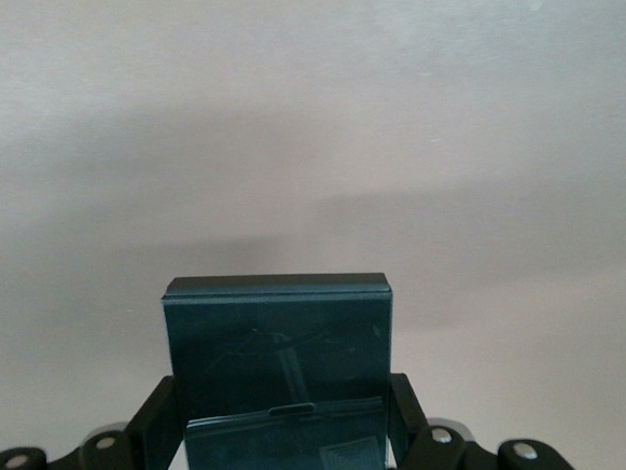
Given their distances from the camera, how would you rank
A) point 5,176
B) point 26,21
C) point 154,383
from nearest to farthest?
point 26,21
point 5,176
point 154,383

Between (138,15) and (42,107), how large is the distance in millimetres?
65

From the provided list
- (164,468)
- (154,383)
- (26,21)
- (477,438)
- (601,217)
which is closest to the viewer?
(164,468)

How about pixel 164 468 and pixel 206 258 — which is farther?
pixel 206 258

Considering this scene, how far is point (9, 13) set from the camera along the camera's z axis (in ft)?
0.61

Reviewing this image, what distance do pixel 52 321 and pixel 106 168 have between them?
0.10 m

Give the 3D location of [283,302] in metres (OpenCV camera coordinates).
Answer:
(-0.009, 0.020, 0.125)

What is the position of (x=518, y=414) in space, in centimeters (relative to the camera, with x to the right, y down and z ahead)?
(13.9, 12.2, 28.0)

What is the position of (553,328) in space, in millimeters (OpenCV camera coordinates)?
(149, 58, 256)

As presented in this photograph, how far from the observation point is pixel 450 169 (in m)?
0.22

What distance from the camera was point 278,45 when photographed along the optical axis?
0.640 feet

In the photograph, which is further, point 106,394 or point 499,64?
point 106,394

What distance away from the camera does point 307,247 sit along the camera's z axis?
0.758 feet

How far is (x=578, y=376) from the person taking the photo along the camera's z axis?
27.1cm

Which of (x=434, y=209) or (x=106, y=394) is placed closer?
(x=434, y=209)

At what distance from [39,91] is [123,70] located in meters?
0.04

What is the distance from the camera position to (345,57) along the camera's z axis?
198mm

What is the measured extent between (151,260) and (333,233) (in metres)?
0.10

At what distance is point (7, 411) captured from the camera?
0.857ft

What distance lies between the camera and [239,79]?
200mm

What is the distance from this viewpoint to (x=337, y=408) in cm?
13.6

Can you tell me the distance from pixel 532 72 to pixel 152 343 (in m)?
0.25

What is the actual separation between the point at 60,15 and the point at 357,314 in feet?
0.62
